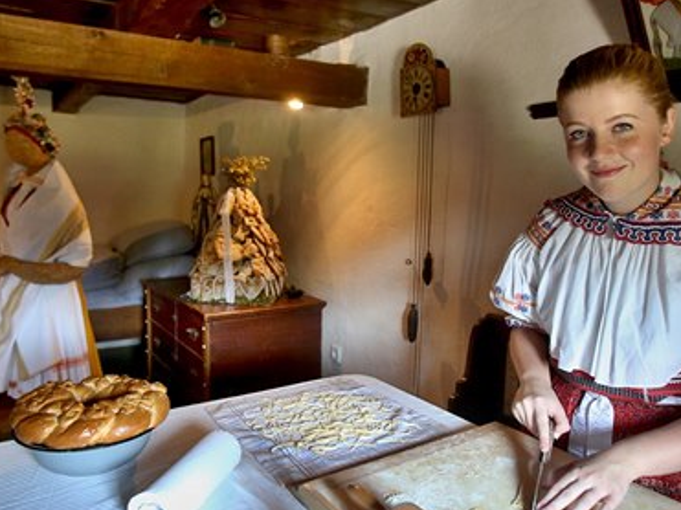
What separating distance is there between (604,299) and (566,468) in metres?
0.27

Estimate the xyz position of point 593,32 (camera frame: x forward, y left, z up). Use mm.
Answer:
(1353, -630, 554)

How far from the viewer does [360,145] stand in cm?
224

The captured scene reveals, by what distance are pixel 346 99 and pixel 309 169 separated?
0.53m

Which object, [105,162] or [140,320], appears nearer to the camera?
[140,320]

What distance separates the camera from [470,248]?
1.72 meters

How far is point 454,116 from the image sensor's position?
1.77 metres

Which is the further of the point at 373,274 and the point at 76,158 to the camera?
the point at 76,158

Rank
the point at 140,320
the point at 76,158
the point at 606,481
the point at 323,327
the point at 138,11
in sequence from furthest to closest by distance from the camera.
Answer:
1. the point at 76,158
2. the point at 140,320
3. the point at 323,327
4. the point at 138,11
5. the point at 606,481

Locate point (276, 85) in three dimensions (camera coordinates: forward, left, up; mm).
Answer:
(2045, 243, 640)

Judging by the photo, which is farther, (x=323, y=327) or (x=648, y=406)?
(x=323, y=327)

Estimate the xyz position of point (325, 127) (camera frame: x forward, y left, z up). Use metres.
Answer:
(2.46, 0.07, 0.58)

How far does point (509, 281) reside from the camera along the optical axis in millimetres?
1016

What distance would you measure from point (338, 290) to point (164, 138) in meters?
2.49

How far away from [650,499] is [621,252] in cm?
36

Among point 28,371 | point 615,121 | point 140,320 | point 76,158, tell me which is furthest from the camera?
point 76,158

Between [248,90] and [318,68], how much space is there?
28cm

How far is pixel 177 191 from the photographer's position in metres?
4.33

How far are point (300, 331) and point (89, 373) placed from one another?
0.87m

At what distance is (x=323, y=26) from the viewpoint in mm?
2123

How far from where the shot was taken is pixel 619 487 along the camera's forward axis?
67 centimetres

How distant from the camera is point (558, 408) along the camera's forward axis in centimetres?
86

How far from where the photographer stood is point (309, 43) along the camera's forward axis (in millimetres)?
2365
